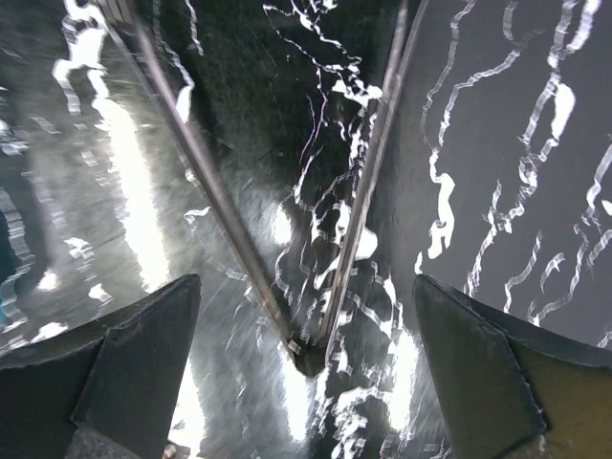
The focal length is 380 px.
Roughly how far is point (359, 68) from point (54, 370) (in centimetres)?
17.2

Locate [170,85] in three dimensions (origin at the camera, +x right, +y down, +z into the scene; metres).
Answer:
(-0.067, -0.072, 0.180)

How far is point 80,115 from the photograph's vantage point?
0.18 meters

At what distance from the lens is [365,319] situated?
0.25m

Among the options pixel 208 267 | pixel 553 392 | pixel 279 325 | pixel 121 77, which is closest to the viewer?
pixel 553 392

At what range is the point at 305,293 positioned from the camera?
0.789 feet

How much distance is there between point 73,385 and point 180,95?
0.15 m

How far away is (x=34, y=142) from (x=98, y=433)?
170mm

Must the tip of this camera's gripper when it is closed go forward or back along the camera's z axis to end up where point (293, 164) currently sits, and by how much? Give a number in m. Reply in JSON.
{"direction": "forward", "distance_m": 0.053}

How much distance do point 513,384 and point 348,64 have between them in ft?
0.51

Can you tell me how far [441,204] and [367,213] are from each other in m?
0.04

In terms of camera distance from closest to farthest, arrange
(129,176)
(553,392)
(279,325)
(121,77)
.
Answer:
(553,392), (121,77), (129,176), (279,325)

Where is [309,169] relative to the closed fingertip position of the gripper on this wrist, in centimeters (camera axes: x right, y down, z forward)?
(0.2, -5.4, 5.5)

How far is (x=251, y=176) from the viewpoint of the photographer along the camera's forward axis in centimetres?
20.3

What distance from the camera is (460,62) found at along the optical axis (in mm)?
184

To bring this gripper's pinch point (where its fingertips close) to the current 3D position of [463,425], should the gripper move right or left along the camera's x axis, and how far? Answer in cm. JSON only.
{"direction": "right", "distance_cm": 4.4}

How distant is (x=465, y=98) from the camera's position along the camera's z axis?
0.19 meters

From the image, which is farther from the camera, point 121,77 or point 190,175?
point 190,175

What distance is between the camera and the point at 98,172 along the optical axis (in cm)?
19.7

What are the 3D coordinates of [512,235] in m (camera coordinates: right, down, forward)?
(0.125, 0.001, 0.231)

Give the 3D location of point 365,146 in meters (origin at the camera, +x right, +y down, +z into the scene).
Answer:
(0.030, -0.046, 0.200)

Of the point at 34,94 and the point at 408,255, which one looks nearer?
the point at 34,94

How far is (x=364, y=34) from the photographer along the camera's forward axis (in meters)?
0.18

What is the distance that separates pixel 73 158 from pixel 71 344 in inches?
5.80

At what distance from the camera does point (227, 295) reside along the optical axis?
0.24 m

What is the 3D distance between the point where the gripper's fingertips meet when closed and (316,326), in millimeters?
113
